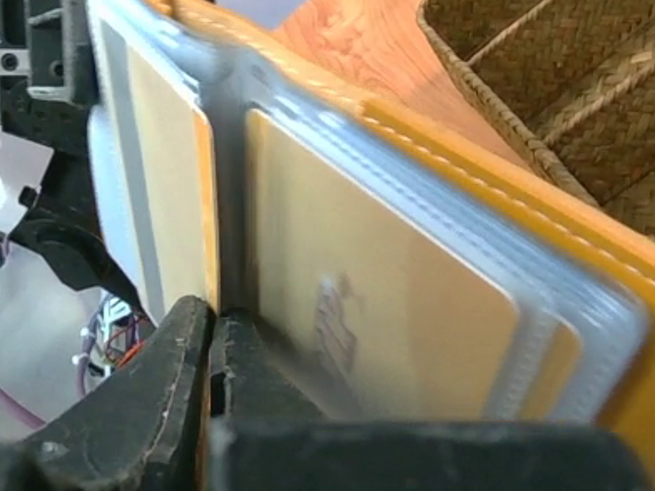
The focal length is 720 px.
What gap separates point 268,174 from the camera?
0.426 ft

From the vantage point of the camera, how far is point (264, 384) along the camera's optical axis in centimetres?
9.8

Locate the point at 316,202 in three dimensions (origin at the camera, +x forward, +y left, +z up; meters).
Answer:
(0.122, 0.002, 0.007)

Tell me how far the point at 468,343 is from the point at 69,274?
43.5 centimetres

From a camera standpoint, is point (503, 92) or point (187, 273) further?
point (503, 92)

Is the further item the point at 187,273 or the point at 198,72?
the point at 187,273

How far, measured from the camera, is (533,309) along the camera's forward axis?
0.095m

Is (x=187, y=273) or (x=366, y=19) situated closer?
(x=187, y=273)

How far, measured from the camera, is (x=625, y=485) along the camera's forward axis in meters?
0.035

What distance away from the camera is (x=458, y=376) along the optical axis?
0.111 m

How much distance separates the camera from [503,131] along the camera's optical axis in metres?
0.399

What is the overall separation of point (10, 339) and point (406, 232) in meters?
0.693

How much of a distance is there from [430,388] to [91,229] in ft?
1.272

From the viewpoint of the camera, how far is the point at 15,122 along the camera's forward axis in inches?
14.10

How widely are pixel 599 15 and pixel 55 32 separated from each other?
30.5cm

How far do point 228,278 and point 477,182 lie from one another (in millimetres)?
67

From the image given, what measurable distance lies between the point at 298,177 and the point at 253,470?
9.3 cm

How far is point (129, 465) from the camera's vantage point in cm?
6.7

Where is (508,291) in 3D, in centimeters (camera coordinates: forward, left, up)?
(9.7, -2.3, -0.6)

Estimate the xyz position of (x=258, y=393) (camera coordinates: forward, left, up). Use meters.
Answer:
(0.094, 0.009, -0.019)

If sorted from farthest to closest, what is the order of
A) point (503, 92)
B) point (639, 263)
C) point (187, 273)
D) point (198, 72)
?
point (503, 92)
point (187, 273)
point (198, 72)
point (639, 263)

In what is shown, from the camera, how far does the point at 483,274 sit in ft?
0.327

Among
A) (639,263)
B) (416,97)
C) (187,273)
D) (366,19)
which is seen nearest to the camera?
(639,263)
